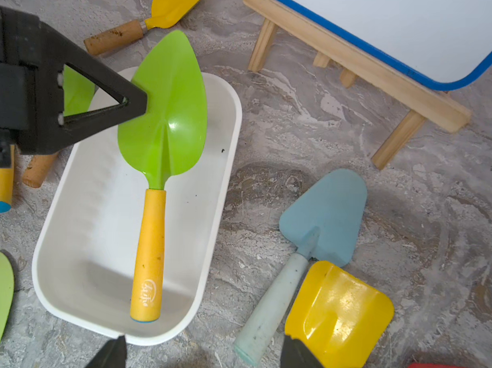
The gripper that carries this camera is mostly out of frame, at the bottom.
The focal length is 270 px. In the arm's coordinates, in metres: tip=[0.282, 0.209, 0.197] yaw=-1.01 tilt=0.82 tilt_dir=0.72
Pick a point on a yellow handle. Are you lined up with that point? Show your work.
Yellow handle: pixel (150, 257)
Where the gripper would land if lowered vertically: (239, 320)
Offset right in the picture ≈ -0.058 m
Offset up in the picture ≈ 0.046 m
Picture right, in the arm's axes = (cos(yaw), sin(yaw)) = (cos(-1.01), sin(-1.01)) = (0.532, -0.847)
Picture up, in the arm's axes = (-sin(yaw), cos(yaw)) = (0.847, 0.532)
Move = offset right × picture right + offset up × picture up = -0.058 × (0.532, -0.847) + 0.046 × (0.847, 0.532) = (0.008, 0.074) m
Goal = tip + move = (0.282, 0.209) + (0.008, 0.074) = (0.290, 0.283) m
Length of the move = √(0.008² + 0.074²) = 0.074 m
Lined up (within 0.02 m)? 0.074 ≥ 0.02, so no
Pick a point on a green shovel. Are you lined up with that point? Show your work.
Green shovel: pixel (161, 140)
Where the gripper would land if lowered vertically: (239, 320)
Offset right in the picture ≈ -0.048 m
Offset up in the picture ≈ 0.126 m
Picture right, in the arm's axes = (cos(yaw), sin(yaw)) = (cos(-1.01), sin(-1.01)) = (0.532, -0.847)
Picture up, in the arm's axes = (-sin(yaw), cos(yaw)) = (0.847, 0.532)
Move = offset right × picture right + offset up × picture up = -0.048 × (0.532, -0.847) + 0.126 × (0.847, 0.532) = (0.081, 0.108) m
Goal = tip + move = (0.282, 0.209) + (0.081, 0.108) = (0.363, 0.317) m
Length of the move = √(0.081² + 0.108²) = 0.135 m
Lined up (within 0.02 m)? 0.135 ≥ 0.02, so no
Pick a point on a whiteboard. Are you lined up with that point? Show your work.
Whiteboard: pixel (436, 17)
Where the gripper would land if lowered vertically: (239, 320)
Offset right in the picture ≈ 0.157 m
Offset up in the picture ≈ 0.200 m
Picture right, in the arm's axes = (cos(yaw), sin(yaw)) = (cos(-1.01), sin(-1.01)) = (0.532, -0.847)
Picture up, in the arm's axes = (-sin(yaw), cos(yaw)) = (0.847, 0.532)
Move = offset right × picture right + offset up × picture up = 0.157 × (0.532, -0.847) + 0.200 × (0.847, 0.532) = (0.253, -0.027) m
Goal = tip + move = (0.282, 0.209) + (0.253, -0.027) = (0.535, 0.182) m
Length of the move = √(0.253² + (-0.027)²) = 0.254 m
Lined up (within 0.02 m)? 0.254 ≥ 0.02, so no
